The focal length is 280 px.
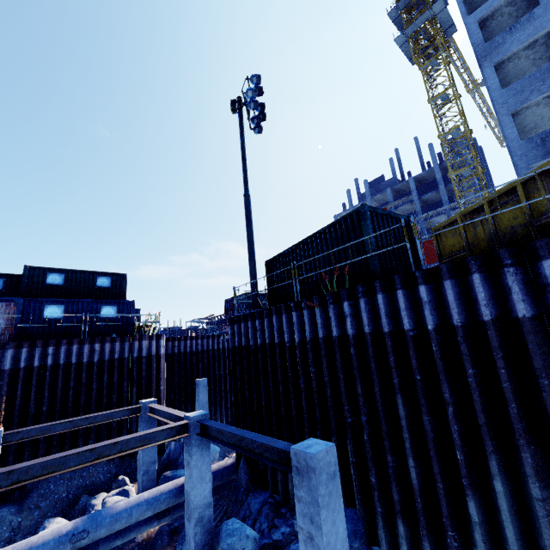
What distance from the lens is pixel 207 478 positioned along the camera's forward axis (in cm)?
828

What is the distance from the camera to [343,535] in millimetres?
4777

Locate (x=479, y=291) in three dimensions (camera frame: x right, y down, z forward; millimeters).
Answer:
(3866, 316, 5188)

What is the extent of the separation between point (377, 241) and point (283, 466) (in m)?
6.40

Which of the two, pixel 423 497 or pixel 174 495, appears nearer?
pixel 423 497

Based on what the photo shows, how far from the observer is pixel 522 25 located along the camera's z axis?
1769 cm

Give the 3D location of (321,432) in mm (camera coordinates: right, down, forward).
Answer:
(1307, 4399, 7672)

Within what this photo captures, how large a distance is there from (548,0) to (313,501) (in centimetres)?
2890

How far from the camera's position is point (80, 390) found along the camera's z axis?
14430mm

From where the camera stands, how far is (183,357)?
22250mm

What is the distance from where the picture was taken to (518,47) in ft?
58.5

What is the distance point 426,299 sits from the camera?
19.3 feet

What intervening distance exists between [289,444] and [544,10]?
91.9ft

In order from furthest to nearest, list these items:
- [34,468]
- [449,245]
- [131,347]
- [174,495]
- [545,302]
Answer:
[131,347], [174,495], [449,245], [34,468], [545,302]

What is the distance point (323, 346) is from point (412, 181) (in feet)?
156

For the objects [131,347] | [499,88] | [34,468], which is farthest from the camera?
[499,88]

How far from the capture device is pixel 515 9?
1969cm

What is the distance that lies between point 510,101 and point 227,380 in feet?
95.0

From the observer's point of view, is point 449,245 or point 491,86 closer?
point 449,245

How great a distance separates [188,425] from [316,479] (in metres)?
5.23

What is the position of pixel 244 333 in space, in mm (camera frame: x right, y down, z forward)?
(-1212, 2338, 10922)

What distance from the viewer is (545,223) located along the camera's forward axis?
218 inches

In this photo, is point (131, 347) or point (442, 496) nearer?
point (442, 496)
